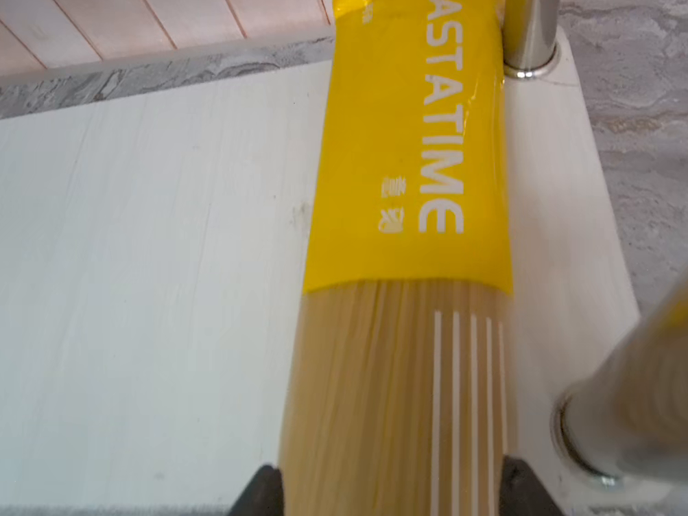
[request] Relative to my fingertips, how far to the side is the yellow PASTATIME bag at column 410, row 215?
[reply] right: 0.6 cm
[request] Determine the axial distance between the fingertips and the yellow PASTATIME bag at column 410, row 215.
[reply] 9.1 cm
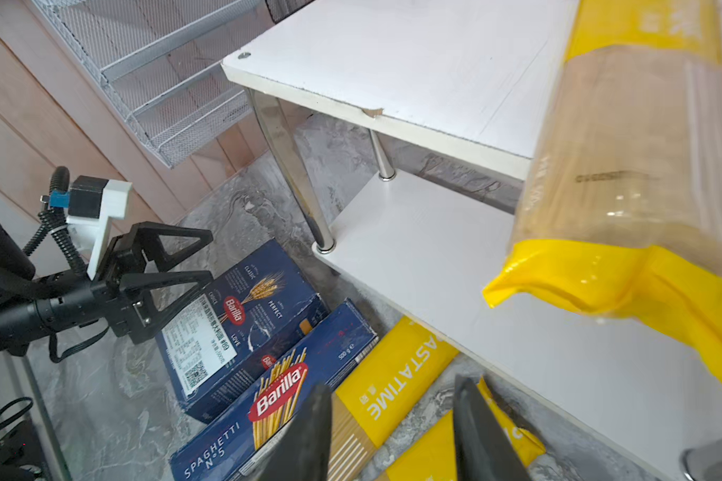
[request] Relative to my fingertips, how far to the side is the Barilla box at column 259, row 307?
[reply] left: 18.4 cm
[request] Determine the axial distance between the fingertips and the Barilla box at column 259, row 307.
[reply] 30.9 cm
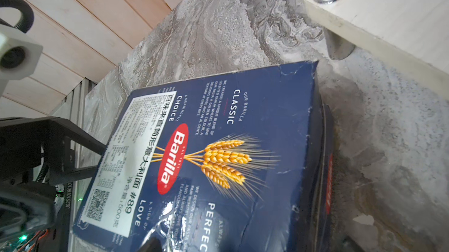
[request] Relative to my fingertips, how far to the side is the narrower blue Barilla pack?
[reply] left: 2.2 cm
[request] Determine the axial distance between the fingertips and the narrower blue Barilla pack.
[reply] 4.0 cm
